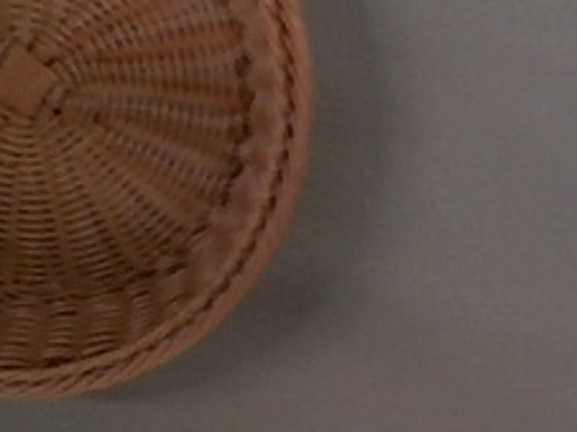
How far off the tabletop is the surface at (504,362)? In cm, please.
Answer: Its height is 0.0 centimeters.
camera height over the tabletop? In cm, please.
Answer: The camera is at 49.7 centimeters.
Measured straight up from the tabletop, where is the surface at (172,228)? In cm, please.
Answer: It's 1.8 centimeters up.
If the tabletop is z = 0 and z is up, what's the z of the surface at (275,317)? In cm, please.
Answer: It's 0.0 centimeters up.
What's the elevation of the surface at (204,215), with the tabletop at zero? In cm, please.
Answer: Its height is 1.9 centimeters.
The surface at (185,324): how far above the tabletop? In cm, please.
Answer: Its height is 5.4 centimeters.
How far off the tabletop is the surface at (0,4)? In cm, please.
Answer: It's 1.8 centimeters up.
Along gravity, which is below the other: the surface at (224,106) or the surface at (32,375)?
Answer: It's the surface at (224,106).
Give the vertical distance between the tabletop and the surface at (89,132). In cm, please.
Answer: It's 1.7 centimeters up.
